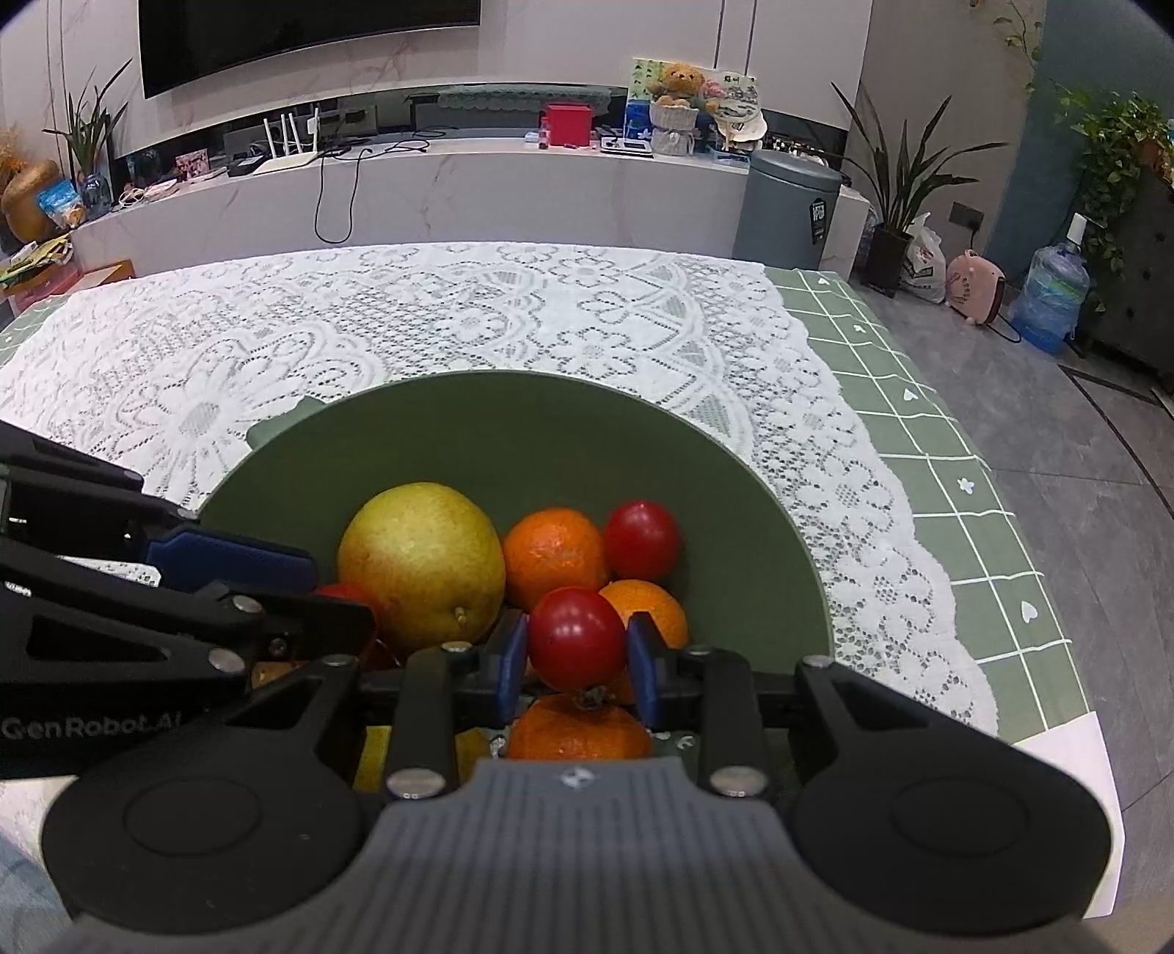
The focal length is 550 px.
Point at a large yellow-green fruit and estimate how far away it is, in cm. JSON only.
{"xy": [422, 548], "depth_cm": 17.4}
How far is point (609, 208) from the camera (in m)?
1.398
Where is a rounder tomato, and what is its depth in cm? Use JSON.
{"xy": [577, 647], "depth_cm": 13.8}
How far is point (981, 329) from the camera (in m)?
1.522
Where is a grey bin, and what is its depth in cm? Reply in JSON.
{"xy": [789, 203], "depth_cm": 116.4}
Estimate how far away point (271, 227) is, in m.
1.355
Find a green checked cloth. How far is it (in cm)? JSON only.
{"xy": [1009, 627], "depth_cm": 22.9}
